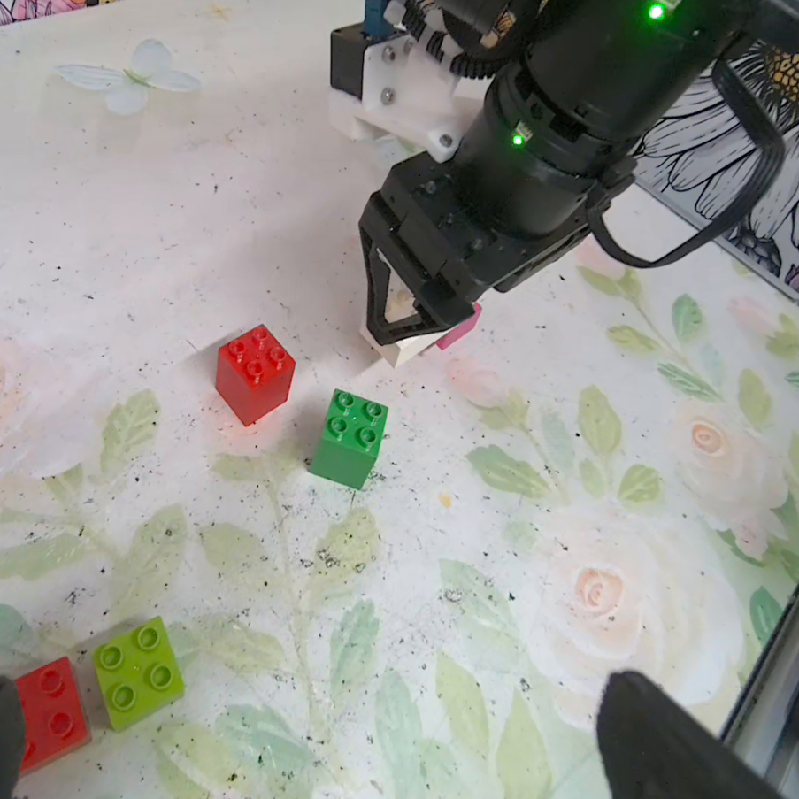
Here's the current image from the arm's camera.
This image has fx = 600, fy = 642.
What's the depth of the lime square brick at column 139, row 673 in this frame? about 24.9 cm
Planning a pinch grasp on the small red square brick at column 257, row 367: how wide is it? about 4.4 cm
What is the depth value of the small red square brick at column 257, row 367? about 32.3 cm
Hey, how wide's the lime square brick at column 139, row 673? about 3.2 cm
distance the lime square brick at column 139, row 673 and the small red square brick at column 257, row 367 about 14.7 cm
